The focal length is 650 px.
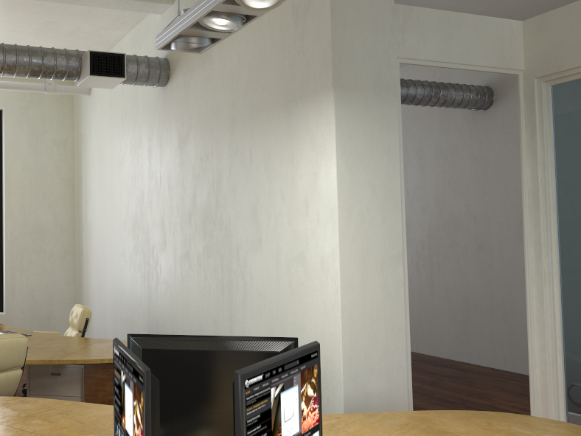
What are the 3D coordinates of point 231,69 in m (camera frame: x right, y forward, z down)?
(-0.52, 5.85, -1.32)

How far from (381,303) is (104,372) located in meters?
2.44

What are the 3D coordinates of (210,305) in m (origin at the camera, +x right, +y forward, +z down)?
(-0.75, 6.20, 0.83)

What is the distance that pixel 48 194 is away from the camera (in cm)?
1015

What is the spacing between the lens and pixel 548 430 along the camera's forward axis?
3775mm

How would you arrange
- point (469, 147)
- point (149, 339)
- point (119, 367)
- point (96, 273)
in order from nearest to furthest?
point (119, 367) < point (149, 339) < point (96, 273) < point (469, 147)

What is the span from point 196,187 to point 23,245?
4837 millimetres

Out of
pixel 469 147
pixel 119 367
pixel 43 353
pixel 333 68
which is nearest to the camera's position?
pixel 119 367

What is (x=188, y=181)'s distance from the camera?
6610 mm

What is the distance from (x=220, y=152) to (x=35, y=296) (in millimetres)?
5553

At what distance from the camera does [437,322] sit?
10410 millimetres

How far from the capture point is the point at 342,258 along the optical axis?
15.2 ft

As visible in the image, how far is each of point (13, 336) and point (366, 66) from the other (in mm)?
3365

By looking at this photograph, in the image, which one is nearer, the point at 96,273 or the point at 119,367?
the point at 119,367

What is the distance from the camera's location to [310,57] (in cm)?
487

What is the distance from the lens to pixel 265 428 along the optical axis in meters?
2.41

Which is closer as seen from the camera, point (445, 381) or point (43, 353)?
point (43, 353)

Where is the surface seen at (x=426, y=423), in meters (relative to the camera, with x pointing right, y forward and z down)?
(0.71, 3.81, 1.10)

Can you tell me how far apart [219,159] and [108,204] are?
11.1ft

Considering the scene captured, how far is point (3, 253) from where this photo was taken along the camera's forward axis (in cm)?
983

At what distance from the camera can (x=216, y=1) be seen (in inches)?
125

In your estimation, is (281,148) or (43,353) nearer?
(281,148)

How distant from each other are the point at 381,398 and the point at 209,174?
2592 mm
